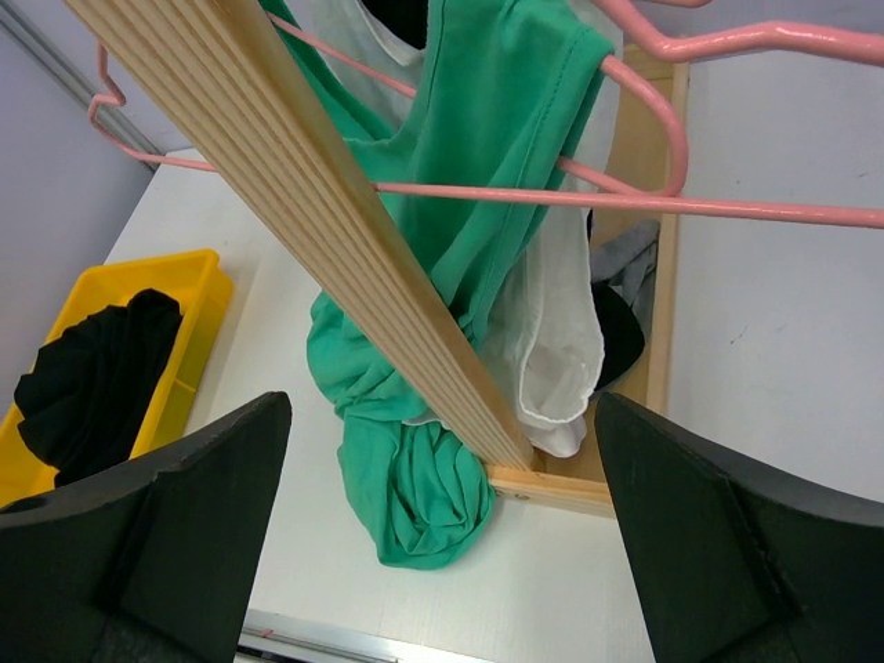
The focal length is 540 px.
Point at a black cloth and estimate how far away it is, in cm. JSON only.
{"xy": [90, 373], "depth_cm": 60.2}
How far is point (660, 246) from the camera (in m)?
0.511
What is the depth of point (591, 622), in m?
0.419
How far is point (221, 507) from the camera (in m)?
0.106
